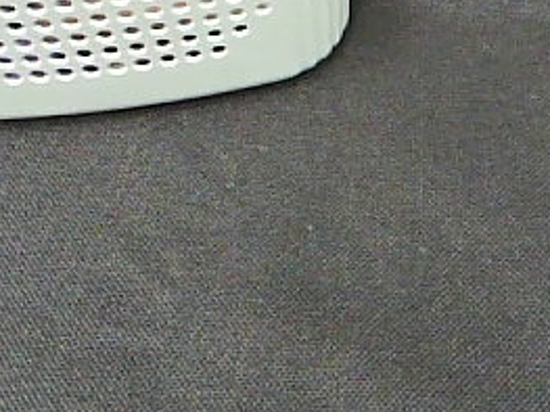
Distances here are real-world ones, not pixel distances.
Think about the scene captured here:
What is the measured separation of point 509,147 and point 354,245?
7.8 centimetres

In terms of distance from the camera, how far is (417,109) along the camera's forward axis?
0.437 metres

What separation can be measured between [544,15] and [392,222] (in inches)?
5.06

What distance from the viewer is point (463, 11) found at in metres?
0.462

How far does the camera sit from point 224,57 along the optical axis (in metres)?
0.425

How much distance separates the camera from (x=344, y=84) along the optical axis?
1.468ft

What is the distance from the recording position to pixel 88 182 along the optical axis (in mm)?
436

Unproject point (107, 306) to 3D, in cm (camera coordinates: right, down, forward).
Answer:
(-6.2, 3.6, 40.7)

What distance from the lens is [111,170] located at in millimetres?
438

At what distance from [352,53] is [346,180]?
6.7 centimetres

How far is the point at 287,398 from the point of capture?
1.247ft

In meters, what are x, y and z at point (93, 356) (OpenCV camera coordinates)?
(-0.065, 0.053, 0.398)

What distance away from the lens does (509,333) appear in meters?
0.382

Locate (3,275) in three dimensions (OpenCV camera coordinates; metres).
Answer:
(-0.103, 0.025, 0.419)

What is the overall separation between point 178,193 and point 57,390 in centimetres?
8.7

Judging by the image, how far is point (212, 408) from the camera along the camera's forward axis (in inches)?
15.03

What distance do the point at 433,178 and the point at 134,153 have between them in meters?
0.125

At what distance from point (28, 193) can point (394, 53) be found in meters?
0.165
